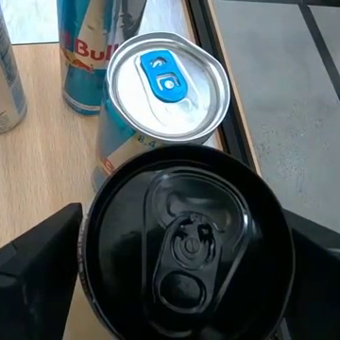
Input: Relative to the fingertips, is the blue-and-silver can located at x=163, y=80 or the black can located at x=183, y=235 nearer?
Output: black can
